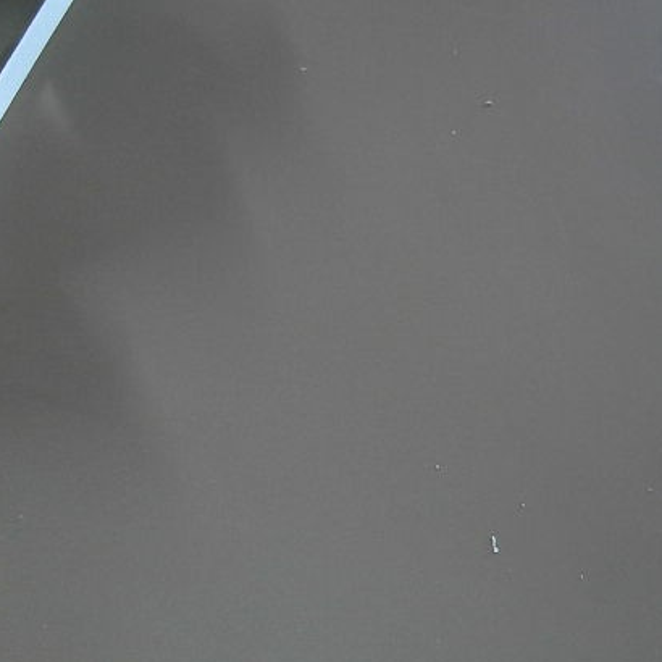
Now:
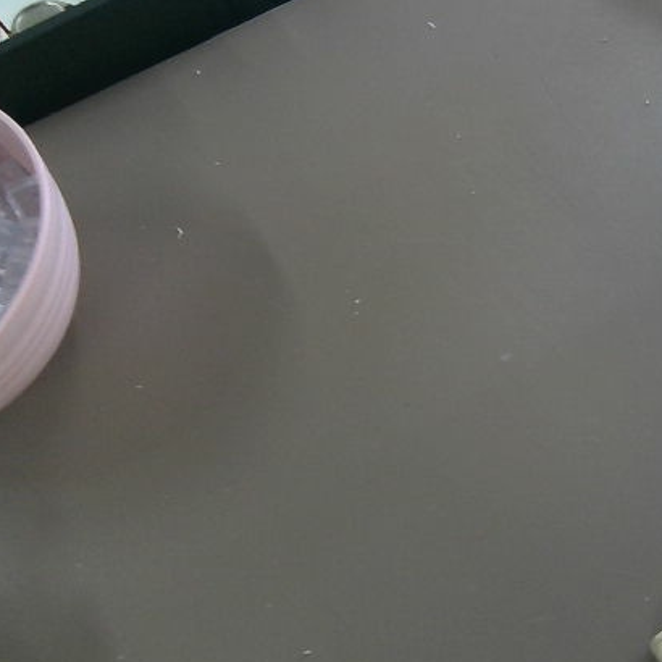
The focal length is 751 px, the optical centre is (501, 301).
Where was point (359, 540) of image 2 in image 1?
[554, 7]
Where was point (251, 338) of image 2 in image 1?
out of view
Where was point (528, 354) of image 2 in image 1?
out of view
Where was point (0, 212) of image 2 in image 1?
out of view
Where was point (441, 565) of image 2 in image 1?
[635, 50]
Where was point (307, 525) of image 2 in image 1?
out of view
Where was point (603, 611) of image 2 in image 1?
out of view
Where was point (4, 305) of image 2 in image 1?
out of view
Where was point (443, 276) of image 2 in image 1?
out of view
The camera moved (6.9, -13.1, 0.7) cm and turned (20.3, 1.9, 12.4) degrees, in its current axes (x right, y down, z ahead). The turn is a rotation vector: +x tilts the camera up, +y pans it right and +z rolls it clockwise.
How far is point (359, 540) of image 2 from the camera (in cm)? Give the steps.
Same point in image 1: (554, 7)
Lens distortion: small
With the camera's turn undone = (554, 7) rotated by (-20.3, -1.9, -12.4) degrees = (494, 284)
Shift in y = 284 - 540 = -256 px
Pixels from centre = 284 - 301 = -17 px
Depth = (focal length * move down - pixels from centre * move ahead) / shift = (751 * (-13.1) - (-17) * 0.7) / (-256) = (-9838.1 - (-11.9)) / (-256) = -9826.2 / (-256) = 38.4 cm
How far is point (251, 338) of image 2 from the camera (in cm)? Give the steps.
Same point in image 1: out of view, so can't triangulate
Depth by eye: about 42.9 cm
